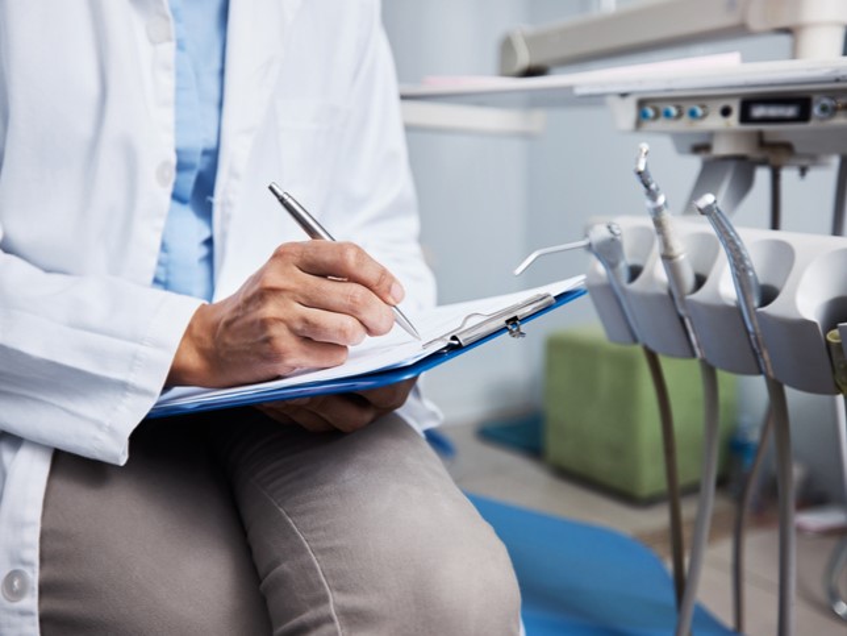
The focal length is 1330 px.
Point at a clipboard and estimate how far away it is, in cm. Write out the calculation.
Pixel: (392, 371)
Opposite edges: (147, 415), (581, 292)
Size in the image = sqrt((581 - 147)**2 + (415 - 292)**2) = 451 px
Physical size ~ 26.6 cm
Distance from the camera = focal length * physical size / size in the image = 1330 * 26.6 / 451 = 78.4 cm
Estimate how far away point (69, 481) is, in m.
0.873
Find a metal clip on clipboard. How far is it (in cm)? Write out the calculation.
Pixel: (495, 321)
Opposite edges: (425, 345), (554, 299)
Size in the image = sqrt((554 - 425)**2 + (345 - 299)**2) = 137 px
Physical size ~ 8.2 cm
Distance from the camera = focal length * physical size / size in the image = 1330 * 8.2 / 137 = 79.6 cm
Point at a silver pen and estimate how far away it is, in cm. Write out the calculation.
Pixel: (326, 236)
Opposite edges: (271, 183), (420, 339)
Size in the image = sqrt((420 - 271)**2 + (339 - 183)**2) = 216 px
Physical size ~ 13.8 cm
Distance from the camera = focal length * physical size / size in the image = 1330 * 13.8 / 216 = 85.0 cm
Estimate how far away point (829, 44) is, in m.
1.185
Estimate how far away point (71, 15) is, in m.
0.955
